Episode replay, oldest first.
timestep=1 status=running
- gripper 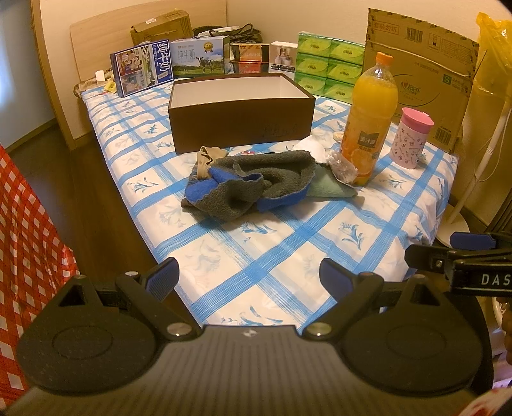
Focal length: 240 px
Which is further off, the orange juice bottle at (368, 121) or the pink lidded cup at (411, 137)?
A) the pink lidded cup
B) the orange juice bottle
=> A)
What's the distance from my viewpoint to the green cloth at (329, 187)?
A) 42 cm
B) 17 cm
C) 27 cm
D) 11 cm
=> A)
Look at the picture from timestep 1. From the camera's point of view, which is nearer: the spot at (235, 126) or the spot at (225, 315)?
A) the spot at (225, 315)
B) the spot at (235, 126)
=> A)
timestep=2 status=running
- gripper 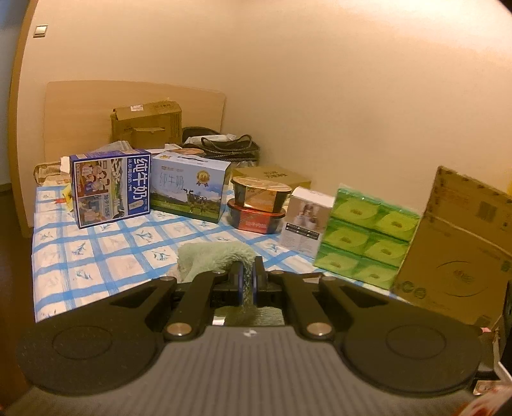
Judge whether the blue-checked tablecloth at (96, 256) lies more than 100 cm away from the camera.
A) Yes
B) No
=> B)
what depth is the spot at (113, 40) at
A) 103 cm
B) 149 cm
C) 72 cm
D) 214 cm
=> A)
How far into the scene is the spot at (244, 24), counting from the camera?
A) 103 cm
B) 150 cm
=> B)
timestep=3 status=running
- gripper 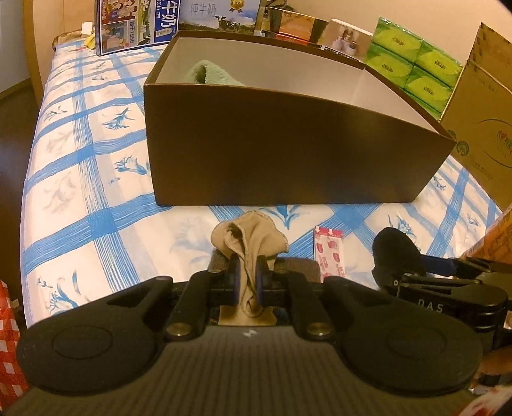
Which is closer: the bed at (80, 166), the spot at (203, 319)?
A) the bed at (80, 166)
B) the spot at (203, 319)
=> B)
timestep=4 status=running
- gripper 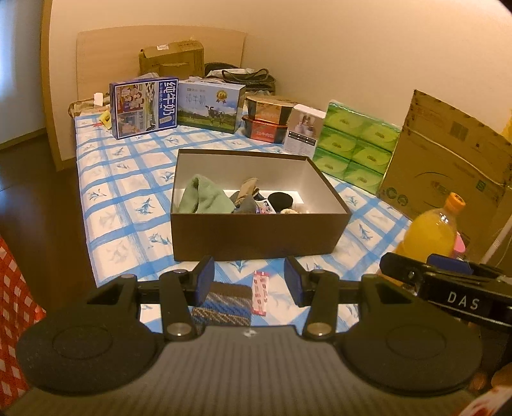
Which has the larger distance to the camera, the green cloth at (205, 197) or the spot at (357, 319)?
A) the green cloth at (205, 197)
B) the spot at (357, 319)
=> A)
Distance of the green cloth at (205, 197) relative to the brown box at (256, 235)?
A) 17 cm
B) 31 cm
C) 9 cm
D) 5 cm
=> A)
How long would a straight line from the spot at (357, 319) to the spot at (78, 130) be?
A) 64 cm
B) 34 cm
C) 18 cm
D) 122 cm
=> D)
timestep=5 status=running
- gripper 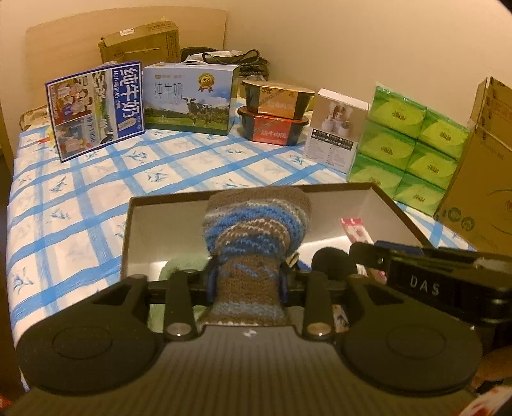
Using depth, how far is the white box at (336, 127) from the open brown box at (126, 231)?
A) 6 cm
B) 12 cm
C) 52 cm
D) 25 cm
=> C)
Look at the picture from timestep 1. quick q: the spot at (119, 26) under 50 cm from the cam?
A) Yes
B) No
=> B)
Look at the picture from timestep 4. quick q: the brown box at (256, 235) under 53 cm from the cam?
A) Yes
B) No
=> A)
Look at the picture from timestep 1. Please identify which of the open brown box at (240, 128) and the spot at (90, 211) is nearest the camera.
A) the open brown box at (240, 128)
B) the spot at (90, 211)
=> A)
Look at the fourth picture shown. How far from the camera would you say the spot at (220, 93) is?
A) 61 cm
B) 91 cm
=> B)
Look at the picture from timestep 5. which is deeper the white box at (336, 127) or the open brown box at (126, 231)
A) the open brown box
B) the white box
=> B)
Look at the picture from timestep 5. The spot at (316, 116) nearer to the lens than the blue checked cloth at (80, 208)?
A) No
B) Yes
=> A)
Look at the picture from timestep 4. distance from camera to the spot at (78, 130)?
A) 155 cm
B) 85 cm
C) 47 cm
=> B)
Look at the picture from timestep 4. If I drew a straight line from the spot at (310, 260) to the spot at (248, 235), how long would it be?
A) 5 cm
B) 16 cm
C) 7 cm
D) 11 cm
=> B)
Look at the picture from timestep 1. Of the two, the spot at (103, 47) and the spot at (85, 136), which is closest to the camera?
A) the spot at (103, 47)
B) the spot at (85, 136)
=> A)
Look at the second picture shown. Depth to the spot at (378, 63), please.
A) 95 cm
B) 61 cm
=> A)
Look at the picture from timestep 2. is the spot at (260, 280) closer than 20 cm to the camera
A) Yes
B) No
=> A)
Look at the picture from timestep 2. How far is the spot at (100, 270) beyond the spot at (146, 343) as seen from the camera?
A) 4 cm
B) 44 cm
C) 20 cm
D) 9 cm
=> B)
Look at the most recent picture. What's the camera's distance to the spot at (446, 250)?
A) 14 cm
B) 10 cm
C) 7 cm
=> A)
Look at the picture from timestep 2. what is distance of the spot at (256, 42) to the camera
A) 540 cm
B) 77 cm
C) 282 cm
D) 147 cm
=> D)
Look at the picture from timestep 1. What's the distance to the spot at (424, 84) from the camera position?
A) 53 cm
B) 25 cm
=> A)
